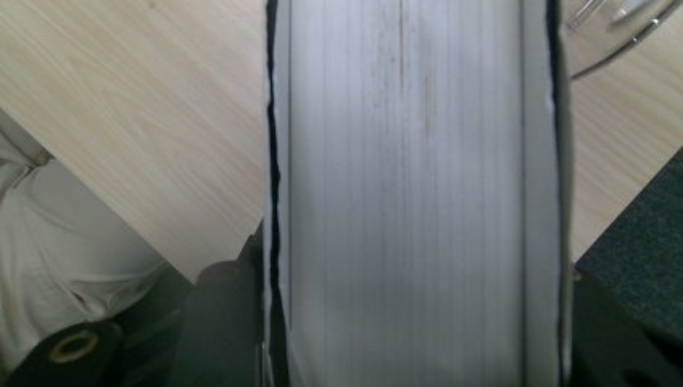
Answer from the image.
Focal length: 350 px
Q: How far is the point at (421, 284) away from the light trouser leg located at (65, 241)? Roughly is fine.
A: Roughly 432 mm in a straight line.
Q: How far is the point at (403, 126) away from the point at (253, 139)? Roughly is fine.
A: Roughly 238 mm in a straight line.
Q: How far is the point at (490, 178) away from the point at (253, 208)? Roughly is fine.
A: Roughly 243 mm in a straight line.
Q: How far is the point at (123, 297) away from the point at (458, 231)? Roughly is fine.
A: Roughly 451 mm in a straight line.
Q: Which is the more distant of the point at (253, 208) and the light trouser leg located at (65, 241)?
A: The light trouser leg located at (65, 241) sits farther back.
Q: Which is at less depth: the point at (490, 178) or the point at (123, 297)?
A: The point at (490, 178) is closer.
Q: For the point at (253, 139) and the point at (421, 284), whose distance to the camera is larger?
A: It's the point at (253, 139).
